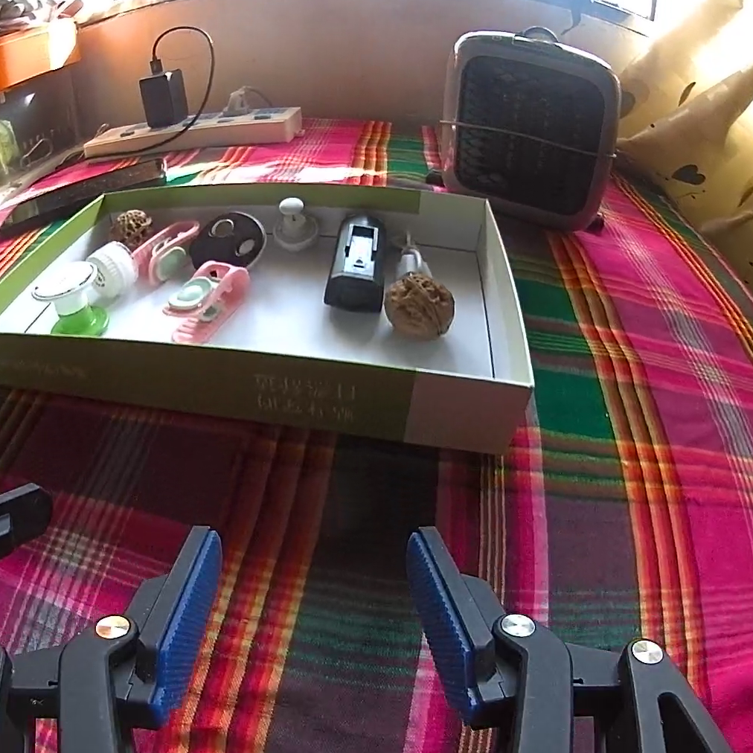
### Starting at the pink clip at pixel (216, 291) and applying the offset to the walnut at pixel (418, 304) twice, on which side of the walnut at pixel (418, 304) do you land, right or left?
right

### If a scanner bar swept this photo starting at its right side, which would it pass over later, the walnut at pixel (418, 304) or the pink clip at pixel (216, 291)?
the pink clip

